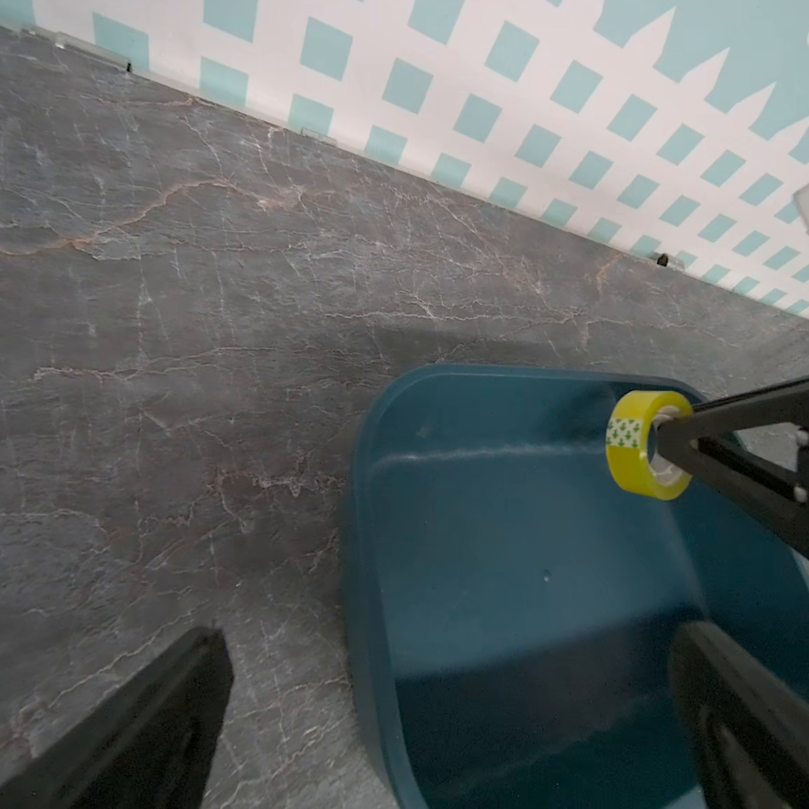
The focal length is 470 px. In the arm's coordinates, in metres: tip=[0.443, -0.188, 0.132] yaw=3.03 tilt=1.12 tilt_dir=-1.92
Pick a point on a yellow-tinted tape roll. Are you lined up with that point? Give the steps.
Yellow-tinted tape roll: at (640, 407)
Spot straight below the gripper: (307, 693)
Offset right in the image ≈ 0.127 m
Offset up in the image ≈ 0.112 m
Image right, in the arm's axes = (cos(yaw), sin(yaw)) = (cos(3.03), sin(3.03)) = (-0.994, 0.111)
Image up, in the arm's axes = (-sin(yaw), cos(yaw)) = (-0.111, -0.994)
Move = offset right × image right + offset up × image up = 0.127 × (-0.994, 0.111) + 0.112 × (-0.111, -0.994) = (-0.139, -0.097) m
New position = tip + move = (0.443, -0.188) + (-0.139, -0.097) = (0.304, -0.285) m
Distance to move = √((-0.139)² + (-0.097)²) = 0.169 m
Lined up (within 0.02 m)? 0.169 ≥ 0.02, so no
